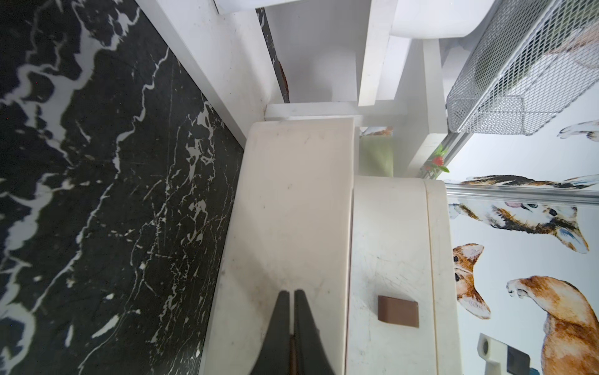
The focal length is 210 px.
How far back from the lens is the spot at (x=410, y=267), in centimetres?
=> Seen from the camera, the spot at (x=410, y=267) lies at a depth of 20.9cm.
In three-dimensional space, how far apart are the spot at (x=198, y=143) and the spot at (x=419, y=149), in centimetres?
=> The segment joining the spot at (x=198, y=143) and the spot at (x=419, y=149) has a length of 22.9cm.
At what distance from the camera does the spot at (x=529, y=306) appear, in centimetres?
=> Looking through the camera, the spot at (x=529, y=306) is about 61.3cm away.
is the spot at (x=514, y=201) more distant from the lens than the spot at (x=270, y=354)
Return a boolean.
=> True
How far away does the spot at (x=533, y=305) sit from the point where this was shot, in centimetres?
=> From the viewpoint of this photo, the spot at (x=533, y=305) is 61.2cm away.
How far from the camera would you say the spot at (x=419, y=149) is, in centimetres?
=> The estimated depth of the spot at (x=419, y=149) from the camera is 22.4cm.
Can you tell how far the spot at (x=198, y=143) is from the camera, in centimetres?
=> The spot at (x=198, y=143) has a depth from the camera of 20.7cm.
Taking depth into account, what's the distance between the spot at (x=529, y=306) and the spot at (x=270, y=354), in centimetres?
=> The vector from the spot at (x=529, y=306) to the spot at (x=270, y=354) has a length of 93.7cm.
